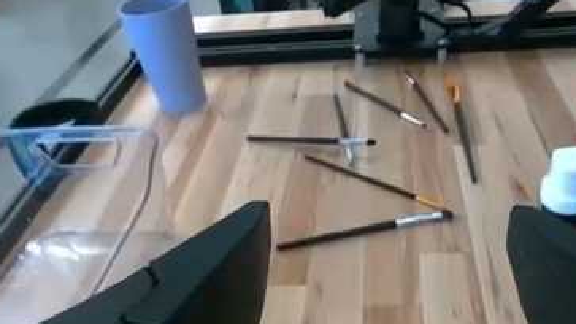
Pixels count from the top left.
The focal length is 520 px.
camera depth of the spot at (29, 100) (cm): 265
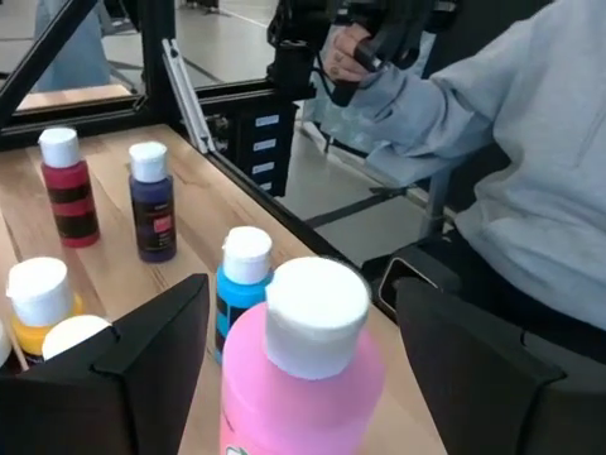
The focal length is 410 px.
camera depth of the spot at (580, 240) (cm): 53
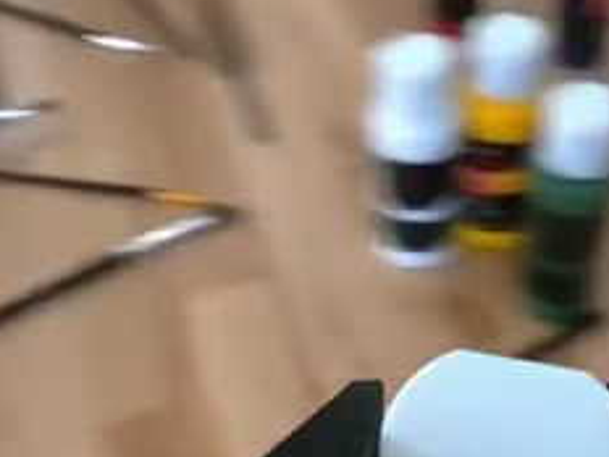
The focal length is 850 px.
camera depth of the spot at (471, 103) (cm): 32
